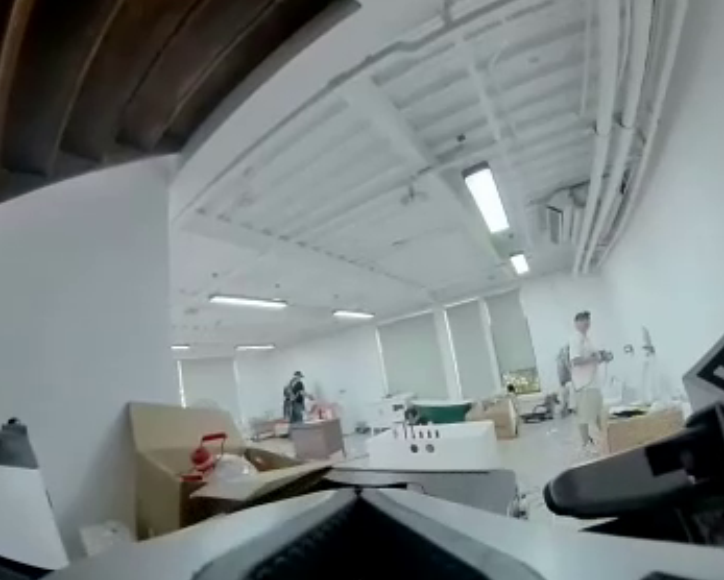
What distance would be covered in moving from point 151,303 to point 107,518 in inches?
39.92

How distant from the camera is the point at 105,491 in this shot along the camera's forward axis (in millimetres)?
923

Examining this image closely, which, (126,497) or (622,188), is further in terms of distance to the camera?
(622,188)

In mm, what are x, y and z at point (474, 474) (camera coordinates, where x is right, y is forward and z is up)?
(236, 556, -374)

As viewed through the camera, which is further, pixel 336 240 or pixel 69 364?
pixel 336 240

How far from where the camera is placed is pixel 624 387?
121.69 inches

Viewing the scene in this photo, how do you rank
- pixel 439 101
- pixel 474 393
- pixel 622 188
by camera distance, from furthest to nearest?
1. pixel 474 393
2. pixel 622 188
3. pixel 439 101

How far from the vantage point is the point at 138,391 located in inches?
47.47

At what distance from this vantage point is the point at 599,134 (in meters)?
1.595

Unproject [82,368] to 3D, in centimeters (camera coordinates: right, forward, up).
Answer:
(-116.2, 101.6, -28.7)

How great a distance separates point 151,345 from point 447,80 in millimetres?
2093

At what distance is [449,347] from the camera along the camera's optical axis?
5066mm

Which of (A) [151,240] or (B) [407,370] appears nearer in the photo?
(A) [151,240]

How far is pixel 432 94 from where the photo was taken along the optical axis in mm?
1723

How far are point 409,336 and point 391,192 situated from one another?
11.003ft

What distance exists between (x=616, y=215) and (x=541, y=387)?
111.19 inches

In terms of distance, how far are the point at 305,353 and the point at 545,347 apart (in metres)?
4.150

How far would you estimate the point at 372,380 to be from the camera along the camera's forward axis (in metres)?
5.497

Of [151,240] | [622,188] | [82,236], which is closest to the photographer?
[82,236]

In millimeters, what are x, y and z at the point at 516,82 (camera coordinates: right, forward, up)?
(895, 1623, 1245)

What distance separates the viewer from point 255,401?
19.064 ft

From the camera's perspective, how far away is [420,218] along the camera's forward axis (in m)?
3.202

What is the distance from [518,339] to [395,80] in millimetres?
4402
